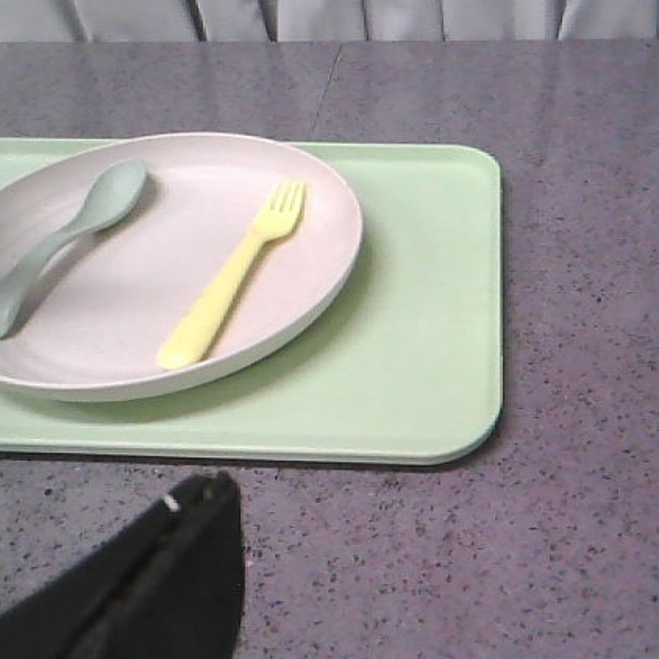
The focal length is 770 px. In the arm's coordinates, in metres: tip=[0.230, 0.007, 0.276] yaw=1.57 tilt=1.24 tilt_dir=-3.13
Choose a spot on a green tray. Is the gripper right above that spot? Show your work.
Green tray: at (394, 378)
Where the gripper would land: below the picture
Gap right in the picture: about -0.032 m
Gap up in the picture: about 0.197 m
Picture right, in the arm's axes = (cos(yaw), sin(yaw)) = (cos(1.57), sin(1.57)) = (0.001, 1.000)
Picture up, in the arm's axes = (-sin(yaw), cos(yaw)) = (-1.000, 0.001)
Move = gap right * picture right + gap up * picture up = -0.032 * (0.001, 1.000) + 0.197 * (-1.000, 0.001) = (-0.197, -0.032) m
New position = tip + move = (0.230, 0.007) + (-0.197, -0.032) = (0.033, -0.025) m
Distance to move = sqrt((-0.197)^2 + (-0.032)^2) = 0.200 m
Lined up (within 0.02 m)? 0.200 >= 0.02, so no
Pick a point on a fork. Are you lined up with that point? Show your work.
Fork: at (275, 222)
Where the gripper would land: below the picture
Gap right in the picture: about -0.110 m
Gap up in the picture: about 0.331 m
Picture right, in the arm's axes = (cos(yaw), sin(yaw)) = (cos(1.57), sin(1.57)) = (0.001, 1.000)
Picture up, in the arm's axes = (-sin(yaw), cos(yaw)) = (-1.000, 0.001)
Move = gap right * picture right + gap up * picture up = -0.110 * (0.001, 1.000) + 0.331 * (-1.000, 0.001) = (-0.331, -0.110) m
New position = tip + move = (0.230, 0.007) + (-0.331, -0.110) = (-0.101, -0.103) m
Distance to move = sqrt((-0.331)^2 + (-0.110)^2) = 0.349 m
Lined up (within 0.02 m)? 0.349 >= 0.02, so no
